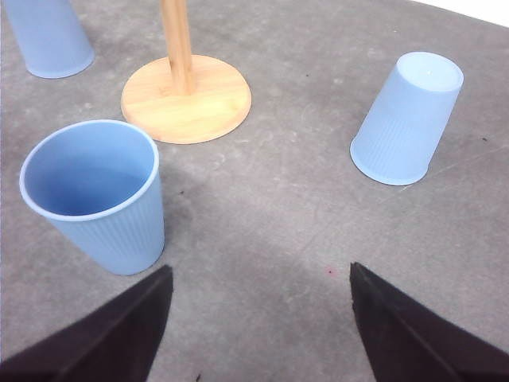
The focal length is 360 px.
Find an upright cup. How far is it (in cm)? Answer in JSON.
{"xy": [96, 192], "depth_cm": 28.9}
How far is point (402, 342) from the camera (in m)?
0.088
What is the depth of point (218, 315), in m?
0.283
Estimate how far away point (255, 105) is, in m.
0.436
